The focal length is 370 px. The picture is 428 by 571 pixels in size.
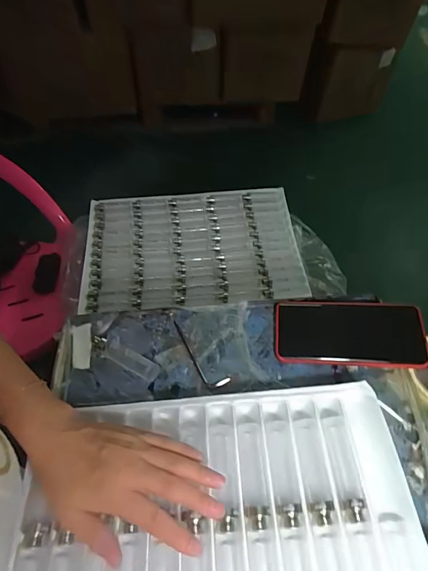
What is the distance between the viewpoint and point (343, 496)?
12.40 inches

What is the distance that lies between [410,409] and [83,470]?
321 mm

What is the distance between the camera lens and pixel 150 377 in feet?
1.350

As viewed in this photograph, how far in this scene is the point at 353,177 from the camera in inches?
42.98

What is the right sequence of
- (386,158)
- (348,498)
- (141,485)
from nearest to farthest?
(141,485)
(348,498)
(386,158)

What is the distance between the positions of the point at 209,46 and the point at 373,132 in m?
1.005

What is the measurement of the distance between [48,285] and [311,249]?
0.680m

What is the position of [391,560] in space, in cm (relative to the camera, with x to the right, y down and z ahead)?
(13.9, 21.5, 28.9)

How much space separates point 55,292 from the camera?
3.091 ft

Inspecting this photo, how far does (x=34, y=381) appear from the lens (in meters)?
0.346

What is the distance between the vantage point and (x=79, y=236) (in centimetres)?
100.5

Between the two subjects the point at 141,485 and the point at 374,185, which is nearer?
the point at 141,485

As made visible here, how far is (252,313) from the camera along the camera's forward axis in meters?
0.463

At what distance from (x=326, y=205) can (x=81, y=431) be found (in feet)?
3.532

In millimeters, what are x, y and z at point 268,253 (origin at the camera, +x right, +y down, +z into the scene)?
(120, -71, 820)

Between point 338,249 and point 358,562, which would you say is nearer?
point 358,562

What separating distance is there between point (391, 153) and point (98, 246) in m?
0.790

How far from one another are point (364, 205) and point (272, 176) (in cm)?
29.9

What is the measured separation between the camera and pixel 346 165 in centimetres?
107.0

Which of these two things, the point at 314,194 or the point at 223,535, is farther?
the point at 314,194

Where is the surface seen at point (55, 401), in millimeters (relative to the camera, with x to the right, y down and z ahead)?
(-143, 105, 334)

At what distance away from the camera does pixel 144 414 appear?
1.220ft

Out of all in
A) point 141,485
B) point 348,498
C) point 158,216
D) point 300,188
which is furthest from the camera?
point 300,188
